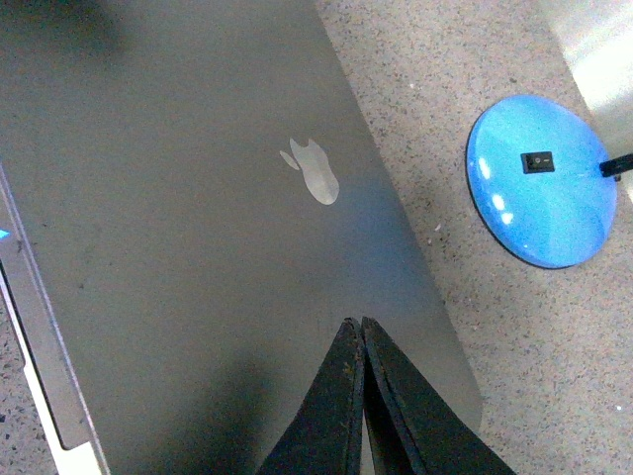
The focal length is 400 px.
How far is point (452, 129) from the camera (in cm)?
29.3
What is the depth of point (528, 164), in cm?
26.8
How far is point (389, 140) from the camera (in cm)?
27.2
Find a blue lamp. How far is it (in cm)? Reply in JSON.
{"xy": [541, 172], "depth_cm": 27.6}
